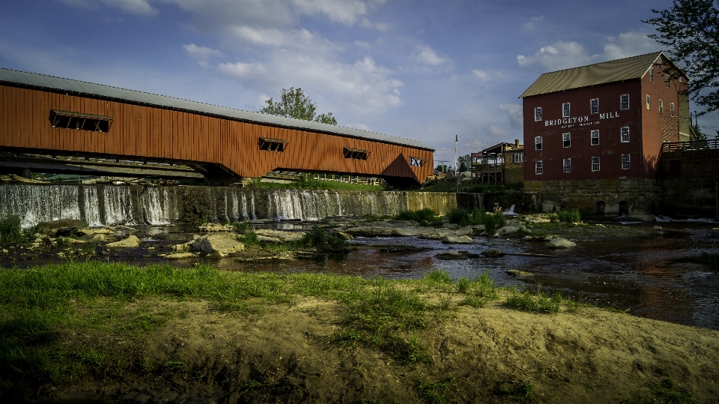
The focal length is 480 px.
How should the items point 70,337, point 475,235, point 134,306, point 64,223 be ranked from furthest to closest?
1. point 475,235
2. point 64,223
3. point 134,306
4. point 70,337

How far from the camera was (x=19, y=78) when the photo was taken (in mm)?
24078

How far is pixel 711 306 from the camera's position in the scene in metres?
7.12

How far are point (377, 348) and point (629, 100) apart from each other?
127ft

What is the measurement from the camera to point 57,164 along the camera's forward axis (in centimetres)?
2972

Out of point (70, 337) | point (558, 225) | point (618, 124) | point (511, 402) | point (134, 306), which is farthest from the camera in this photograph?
point (618, 124)

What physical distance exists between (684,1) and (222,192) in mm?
23370

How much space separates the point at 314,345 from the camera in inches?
175

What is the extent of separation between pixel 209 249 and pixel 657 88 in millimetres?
38985

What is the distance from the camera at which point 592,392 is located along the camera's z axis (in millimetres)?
3725

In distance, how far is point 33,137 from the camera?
2414 cm

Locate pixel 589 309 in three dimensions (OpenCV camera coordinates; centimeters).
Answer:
(281, 131, 592)

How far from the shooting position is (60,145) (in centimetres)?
2509

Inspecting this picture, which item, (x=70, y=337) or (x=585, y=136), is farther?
(x=585, y=136)

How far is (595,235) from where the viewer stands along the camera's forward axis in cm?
2114

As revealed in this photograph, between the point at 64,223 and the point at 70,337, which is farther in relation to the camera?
the point at 64,223

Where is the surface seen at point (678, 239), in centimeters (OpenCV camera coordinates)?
(1334, 156, 2016)

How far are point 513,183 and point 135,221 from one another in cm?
3598

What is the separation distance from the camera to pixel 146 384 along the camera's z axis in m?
4.15

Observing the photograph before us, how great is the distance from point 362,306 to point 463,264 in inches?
278

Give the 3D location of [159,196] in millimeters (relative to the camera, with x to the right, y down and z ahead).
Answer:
(-10015, -301, 24219)

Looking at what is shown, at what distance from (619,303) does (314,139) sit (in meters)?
31.0
